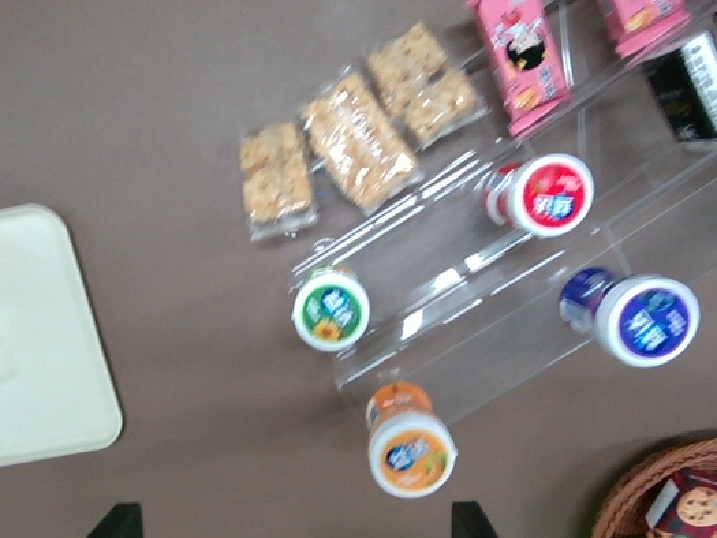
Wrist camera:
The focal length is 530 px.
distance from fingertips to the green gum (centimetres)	23.5
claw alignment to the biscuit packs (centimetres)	2.8 to the right, 19.0 up
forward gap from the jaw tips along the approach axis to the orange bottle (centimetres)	18.1
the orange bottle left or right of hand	right
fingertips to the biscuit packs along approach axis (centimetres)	34.6
